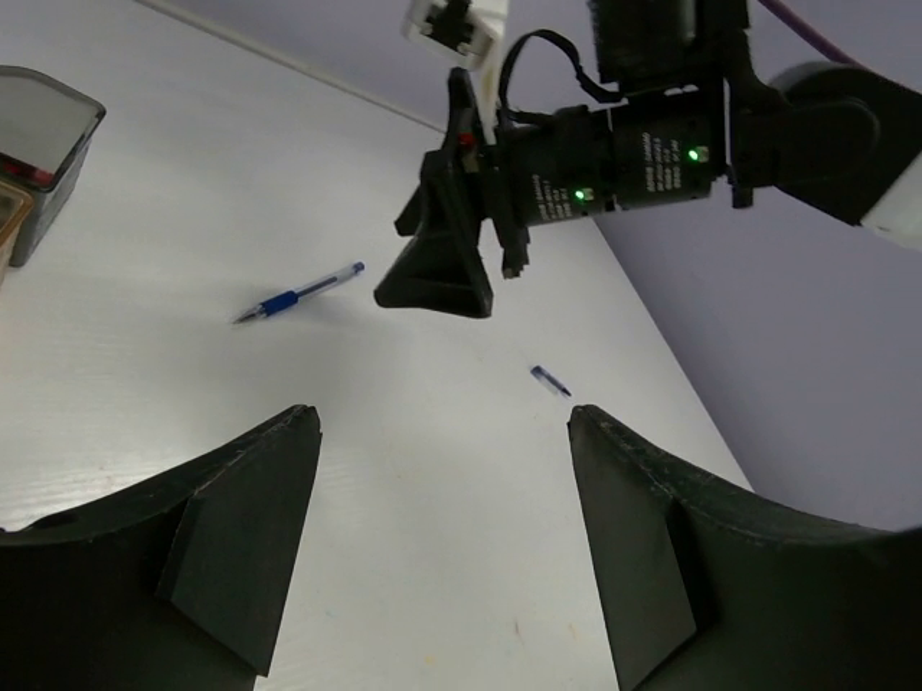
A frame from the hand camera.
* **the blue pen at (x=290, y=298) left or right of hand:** left
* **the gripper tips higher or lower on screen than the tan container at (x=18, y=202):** lower
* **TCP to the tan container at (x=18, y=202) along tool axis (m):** 0.12
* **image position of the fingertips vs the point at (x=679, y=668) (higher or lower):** higher
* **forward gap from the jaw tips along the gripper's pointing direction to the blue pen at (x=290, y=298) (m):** 0.19
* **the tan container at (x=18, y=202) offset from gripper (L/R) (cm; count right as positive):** -19
